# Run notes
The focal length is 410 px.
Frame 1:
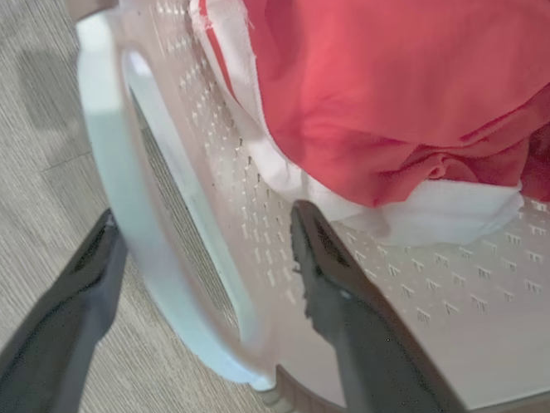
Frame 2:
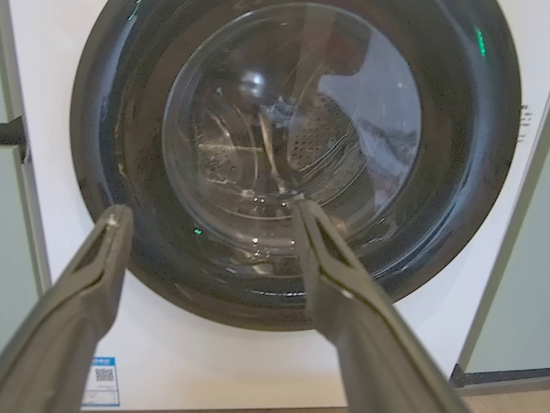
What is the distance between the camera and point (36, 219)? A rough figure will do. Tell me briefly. Close to 460 millimetres.
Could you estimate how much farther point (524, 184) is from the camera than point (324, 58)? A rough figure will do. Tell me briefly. That's about 116 millimetres.
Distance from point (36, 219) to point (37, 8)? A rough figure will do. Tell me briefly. 243 millimetres
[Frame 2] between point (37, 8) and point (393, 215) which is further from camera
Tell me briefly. Point (393, 215).
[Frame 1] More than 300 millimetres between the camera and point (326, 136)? no
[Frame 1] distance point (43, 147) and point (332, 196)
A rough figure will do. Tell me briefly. Around 182 millimetres.
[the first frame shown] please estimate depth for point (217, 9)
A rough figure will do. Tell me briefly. Point (217, 9) sits about 152 millimetres away.
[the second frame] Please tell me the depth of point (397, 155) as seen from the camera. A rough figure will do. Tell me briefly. About 490 millimetres.
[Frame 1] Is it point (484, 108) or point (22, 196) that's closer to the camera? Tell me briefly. The closer one is point (484, 108).
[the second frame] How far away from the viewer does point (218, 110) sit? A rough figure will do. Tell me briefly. It's roughly 446 millimetres from the lens.
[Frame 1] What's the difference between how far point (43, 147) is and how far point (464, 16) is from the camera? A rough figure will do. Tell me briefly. Roughly 80 millimetres farther from the camera.
